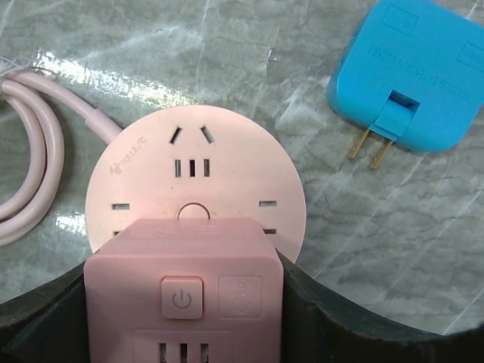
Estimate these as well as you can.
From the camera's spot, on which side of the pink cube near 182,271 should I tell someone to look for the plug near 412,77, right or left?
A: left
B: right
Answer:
B
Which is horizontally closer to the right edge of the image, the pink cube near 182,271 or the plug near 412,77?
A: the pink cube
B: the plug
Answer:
B
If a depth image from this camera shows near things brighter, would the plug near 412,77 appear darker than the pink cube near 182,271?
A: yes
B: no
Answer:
A
